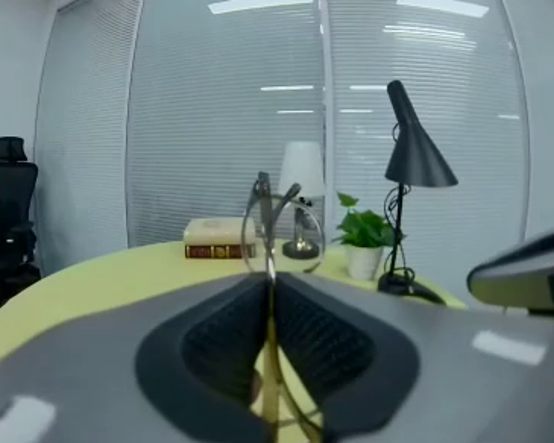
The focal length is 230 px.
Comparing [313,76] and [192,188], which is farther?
[192,188]

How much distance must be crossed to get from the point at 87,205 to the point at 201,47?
1.211 meters

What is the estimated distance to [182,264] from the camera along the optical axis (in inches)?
26.27

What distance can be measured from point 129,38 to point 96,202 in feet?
3.453

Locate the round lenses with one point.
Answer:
[272,225]

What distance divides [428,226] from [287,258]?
696 millimetres

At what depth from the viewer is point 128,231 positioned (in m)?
1.196

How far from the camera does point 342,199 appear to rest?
645mm

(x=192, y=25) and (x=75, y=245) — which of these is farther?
(x=75, y=245)

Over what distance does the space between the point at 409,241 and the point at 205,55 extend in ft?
4.414

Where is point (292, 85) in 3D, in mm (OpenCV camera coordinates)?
(76, -606, 905)

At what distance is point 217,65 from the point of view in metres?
0.917

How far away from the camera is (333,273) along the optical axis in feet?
2.166

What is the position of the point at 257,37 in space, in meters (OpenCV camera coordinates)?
(-0.088, -0.877, 0.859)

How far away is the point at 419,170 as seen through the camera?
0.378 metres

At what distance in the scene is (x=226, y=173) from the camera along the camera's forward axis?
104.0 cm

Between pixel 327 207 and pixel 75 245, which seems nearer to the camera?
pixel 327 207

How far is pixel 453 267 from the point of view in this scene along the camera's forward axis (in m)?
1.011
